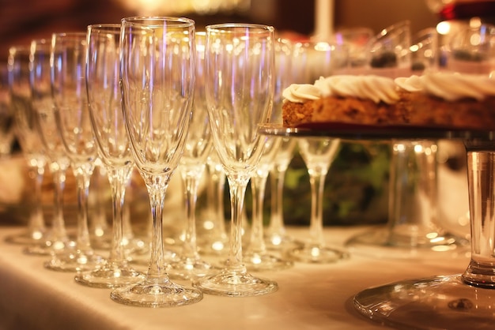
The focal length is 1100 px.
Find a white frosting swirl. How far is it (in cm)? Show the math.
Location: (345, 88)
Edges: (284, 90), (395, 88)
Apparent size = sqrt((395 - 284)^2 + (90 - 88)^2) = 111 px
Physical size ≈ 7.6 cm
Distance from the camera = focal length * physical size / apparent size = 1100 * 7.6 / 111 = 75.3 cm
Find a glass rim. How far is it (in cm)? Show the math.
Location: (158, 19)
Edges: (120, 20), (195, 22)
Apparent size = sqrt((195 - 120)^2 + (22 - 20)^2) = 75 px
Physical size ≈ 5.4 cm
Distance from the camera = focal length * physical size / apparent size = 1100 * 5.4 / 75 = 79.2 cm
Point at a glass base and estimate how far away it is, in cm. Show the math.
Location: (407, 245)
Edges: (345, 243), (469, 246)
Apparent size = sqrt((469 - 345)^2 + (246 - 243)^2) = 124 px
Physical size ≈ 11.9 cm
Distance from the camera = focal length * physical size / apparent size = 1100 * 11.9 / 124 = 105.6 cm
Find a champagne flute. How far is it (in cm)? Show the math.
Location: (156, 133)
Edges: (156, 305), (158, 19)
Apparent size = sqrt((158 - 156)^2 + (305 - 19)^2) = 286 px
Physical size ≈ 20.6 cm
Distance from the camera = focal length * physical size / apparent size = 1100 * 20.6 / 286 = 79.2 cm
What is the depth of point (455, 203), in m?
1.313
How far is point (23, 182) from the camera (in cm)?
118.3
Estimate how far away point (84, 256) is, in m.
0.953
